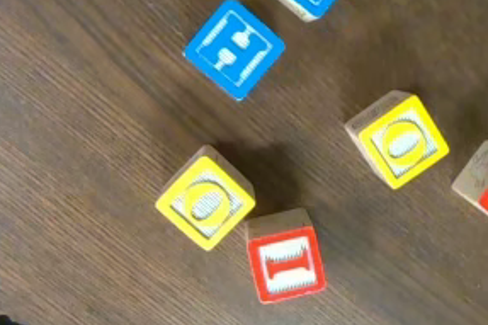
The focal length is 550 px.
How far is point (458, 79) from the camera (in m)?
0.27
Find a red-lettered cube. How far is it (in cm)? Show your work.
Position in the image: (284, 247)
Endpoints: (275, 215), (294, 297)
Size in pixels = sqrt((294 - 275)^2 + (297 - 215)^2) = 84 px
Physical size: about 3.6 cm
Distance from the camera = focal length * physical size / size in pixels = 550 * 3.6 / 84 = 23.6 cm
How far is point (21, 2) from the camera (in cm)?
23.7
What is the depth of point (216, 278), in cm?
26.6
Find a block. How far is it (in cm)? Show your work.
Position in the image: (393, 131)
Endpoints: (366, 158), (429, 116)
Size in pixels = sqrt((429 - 366)^2 + (158 - 116)^2) = 76 px
Physical size: about 3.2 cm
Distance from the camera = focal length * physical size / size in pixels = 550 * 3.2 / 76 = 23.2 cm
